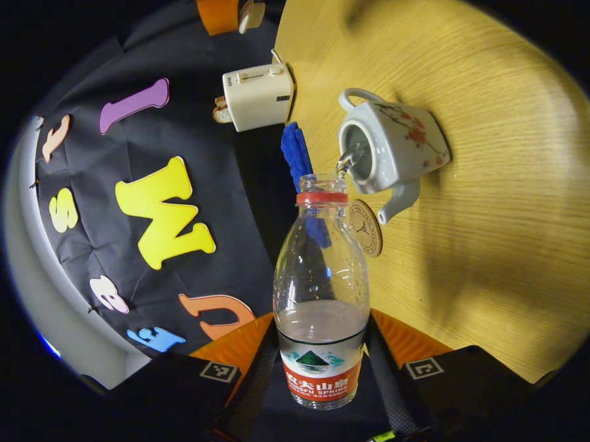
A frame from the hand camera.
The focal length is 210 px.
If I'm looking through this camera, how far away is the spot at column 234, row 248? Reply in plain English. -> About 63.1 cm from the camera.
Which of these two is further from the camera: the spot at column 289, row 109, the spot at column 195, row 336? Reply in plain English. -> Probably the spot at column 195, row 336.
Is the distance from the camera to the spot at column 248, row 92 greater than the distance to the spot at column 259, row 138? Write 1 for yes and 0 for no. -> 0
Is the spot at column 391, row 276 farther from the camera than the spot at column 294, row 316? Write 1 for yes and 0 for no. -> 1
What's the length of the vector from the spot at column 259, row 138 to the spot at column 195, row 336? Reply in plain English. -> Looks like 90.6 cm.
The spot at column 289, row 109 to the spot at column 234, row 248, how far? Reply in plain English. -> It's about 47.5 cm.
